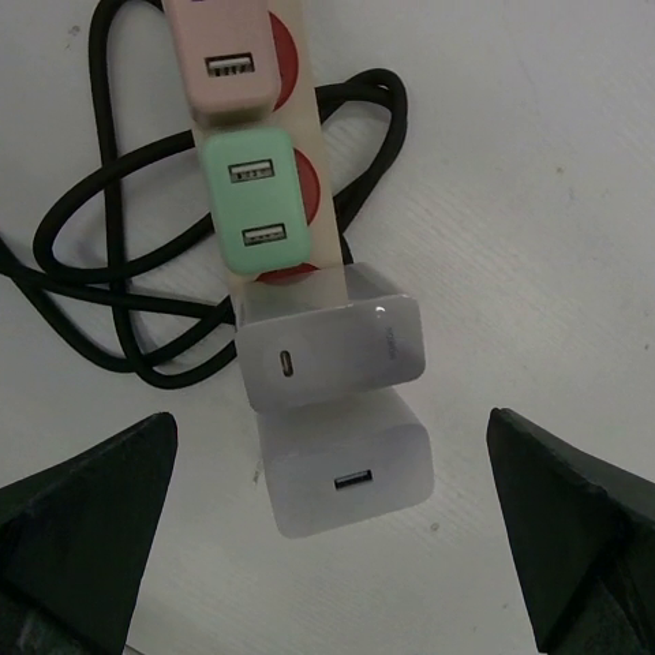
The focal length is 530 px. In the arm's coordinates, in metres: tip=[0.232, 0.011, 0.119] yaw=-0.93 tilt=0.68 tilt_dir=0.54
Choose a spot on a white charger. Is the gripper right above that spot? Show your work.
White charger: at (328, 335)
Going straight down, the gripper lands at: (331, 406)
Offset right in the picture ≈ 0.000 m
Offset up in the picture ≈ 0.023 m
Picture right, in the arm's axes = (cos(yaw), sin(yaw)) = (cos(-0.93), sin(-0.93)) = (0.598, -0.802)
Picture up, in the arm's axes = (-sin(yaw), cos(yaw)) = (0.802, 0.598)
Move = offset right × picture right + offset up × picture up = 0.000 × (0.598, -0.802) + 0.023 × (0.802, 0.598) = (0.018, 0.014) m
New position = tip + move = (0.232, 0.011) + (0.018, 0.014) = (0.250, 0.025) m
Length of the move = √(0.018² + 0.014²) = 0.023 m
Lined up (within 0.02 m)? 0.023 ≥ 0.02, so no
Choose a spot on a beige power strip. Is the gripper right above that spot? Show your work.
Beige power strip: at (296, 115)
Going straight down, the gripper lands at: (331, 406)
Offset right in the picture ≈ -0.010 m
Offset up in the picture ≈ 0.094 m
Picture right, in the arm's axes = (cos(yaw), sin(yaw)) = (cos(-0.93), sin(-0.93)) = (0.598, -0.802)
Picture up, in the arm's axes = (-sin(yaw), cos(yaw)) = (0.802, 0.598)
Move = offset right × picture right + offset up × picture up = -0.010 × (0.598, -0.802) + 0.094 × (0.802, 0.598) = (0.069, 0.064) m
New position = tip + move = (0.232, 0.011) + (0.069, 0.064) = (0.301, 0.075) m
Length of the move = √(0.069² + 0.064²) = 0.094 m
Lined up (within 0.02 m)? 0.094 ≥ 0.02, so no
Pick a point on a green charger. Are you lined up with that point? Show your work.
Green charger: at (249, 164)
Going straight down, the gripper lands at: (331, 406)
Offset right in the picture ≈ -0.022 m
Offset up in the picture ≈ 0.070 m
Picture right, in the arm's axes = (cos(yaw), sin(yaw)) = (cos(-0.93), sin(-0.93)) = (0.598, -0.802)
Picture up, in the arm's axes = (-sin(yaw), cos(yaw)) = (0.802, 0.598)
Move = offset right × picture right + offset up × picture up = -0.022 × (0.598, -0.802) + 0.070 × (0.802, 0.598) = (0.043, 0.060) m
New position = tip + move = (0.232, 0.011) + (0.043, 0.060) = (0.275, 0.071) m
Length of the move = √(0.043² + 0.060²) = 0.074 m
Lined up (within 0.02 m)? 0.074 ≥ 0.02, so no
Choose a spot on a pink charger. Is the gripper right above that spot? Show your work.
Pink charger: at (224, 41)
Going straight down, the gripper lands at: (331, 406)
Offset right in the picture ≈ -0.027 m
Offset up in the picture ≈ 0.100 m
Picture right, in the arm's axes = (cos(yaw), sin(yaw)) = (cos(-0.93), sin(-0.93)) = (0.598, -0.802)
Picture up, in the arm's axes = (-sin(yaw), cos(yaw)) = (0.802, 0.598)
Move = offset right × picture right + offset up × picture up = -0.027 × (0.598, -0.802) + 0.100 × (0.802, 0.598) = (0.064, 0.081) m
New position = tip + move = (0.232, 0.011) + (0.064, 0.081) = (0.296, 0.092) m
Length of the move = √(0.064² + 0.081²) = 0.103 m
Lined up (within 0.02 m)? 0.103 ≥ 0.02, so no
